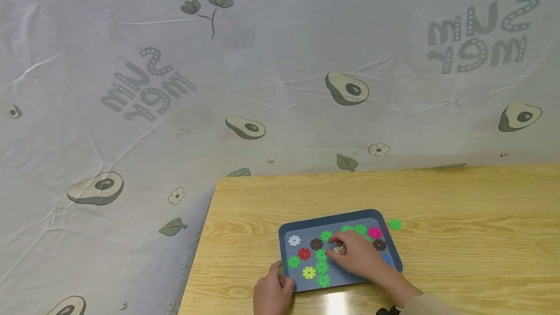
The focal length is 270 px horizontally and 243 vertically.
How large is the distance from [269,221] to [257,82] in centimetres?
41.4

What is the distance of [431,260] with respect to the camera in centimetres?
60.2

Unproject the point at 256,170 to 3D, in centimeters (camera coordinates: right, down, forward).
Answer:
(-7.3, 4.4, 86.3)

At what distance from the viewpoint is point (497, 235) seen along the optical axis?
2.001ft

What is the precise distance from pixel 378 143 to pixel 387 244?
0.279 meters

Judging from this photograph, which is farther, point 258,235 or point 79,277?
point 258,235

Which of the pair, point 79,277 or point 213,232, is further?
point 213,232

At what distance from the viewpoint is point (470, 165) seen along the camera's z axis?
731mm

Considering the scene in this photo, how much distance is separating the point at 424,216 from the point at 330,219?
9.28 inches

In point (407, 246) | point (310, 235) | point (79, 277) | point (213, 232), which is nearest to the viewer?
point (79, 277)

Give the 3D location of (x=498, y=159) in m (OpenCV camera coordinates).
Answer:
(0.567, 0.006, 0.694)

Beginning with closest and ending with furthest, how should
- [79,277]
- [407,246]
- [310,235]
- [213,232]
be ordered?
[79,277] < [407,246] < [310,235] < [213,232]

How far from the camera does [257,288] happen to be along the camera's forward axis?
57.6cm

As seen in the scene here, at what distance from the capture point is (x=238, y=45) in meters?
0.534

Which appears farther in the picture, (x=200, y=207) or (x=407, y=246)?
(x=200, y=207)

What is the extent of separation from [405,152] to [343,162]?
170 millimetres

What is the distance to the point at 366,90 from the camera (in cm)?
59.0

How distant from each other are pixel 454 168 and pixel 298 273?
0.524 meters

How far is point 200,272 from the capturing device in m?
0.707

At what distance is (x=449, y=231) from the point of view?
0.639 meters

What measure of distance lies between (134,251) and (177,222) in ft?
0.478

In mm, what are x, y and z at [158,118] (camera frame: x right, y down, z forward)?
(-264, -95, 610)

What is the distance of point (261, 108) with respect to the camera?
2.191 ft
